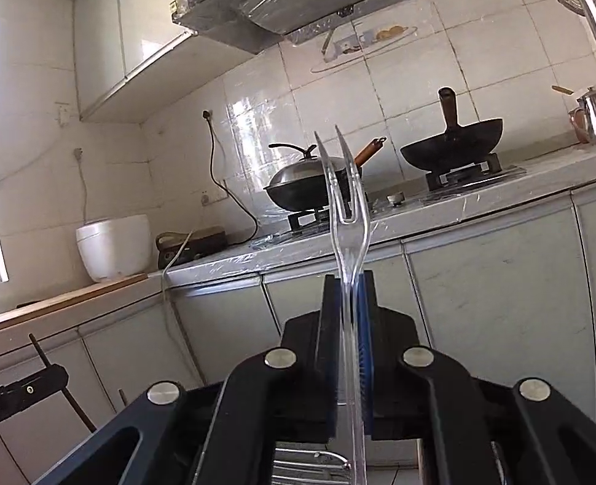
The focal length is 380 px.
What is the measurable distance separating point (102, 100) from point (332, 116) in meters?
1.023

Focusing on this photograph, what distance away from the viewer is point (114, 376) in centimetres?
93.4

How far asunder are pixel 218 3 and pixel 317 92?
0.541m

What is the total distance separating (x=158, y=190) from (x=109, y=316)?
3.480 ft

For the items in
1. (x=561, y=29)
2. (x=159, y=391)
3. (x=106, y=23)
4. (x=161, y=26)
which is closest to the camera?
(x=159, y=391)

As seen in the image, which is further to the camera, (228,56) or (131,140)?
(131,140)

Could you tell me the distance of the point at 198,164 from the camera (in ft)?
5.724

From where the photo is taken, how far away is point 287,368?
0.266 feet

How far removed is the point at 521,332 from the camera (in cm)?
73.7

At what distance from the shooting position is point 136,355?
1.020m

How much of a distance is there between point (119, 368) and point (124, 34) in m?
1.282

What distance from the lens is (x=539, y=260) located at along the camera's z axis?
688 mm

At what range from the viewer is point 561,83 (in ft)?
3.247

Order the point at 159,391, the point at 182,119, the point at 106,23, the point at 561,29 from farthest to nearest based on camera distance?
the point at 182,119
the point at 106,23
the point at 561,29
the point at 159,391

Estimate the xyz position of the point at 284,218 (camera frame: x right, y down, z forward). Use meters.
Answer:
(-0.058, -0.099, 1.593)

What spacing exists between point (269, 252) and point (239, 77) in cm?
96.7

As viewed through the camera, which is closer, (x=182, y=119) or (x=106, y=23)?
(x=106, y=23)

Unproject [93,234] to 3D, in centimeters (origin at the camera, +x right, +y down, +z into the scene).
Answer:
(-77.3, -0.3, 128.4)

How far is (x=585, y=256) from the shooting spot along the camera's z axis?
0.639 meters

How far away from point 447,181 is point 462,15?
2.176 ft

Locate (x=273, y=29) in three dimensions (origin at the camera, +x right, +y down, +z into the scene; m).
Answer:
(-0.114, -0.815, 1.303)

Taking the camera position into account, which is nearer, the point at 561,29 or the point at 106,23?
the point at 561,29

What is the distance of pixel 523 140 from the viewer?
1.104 m
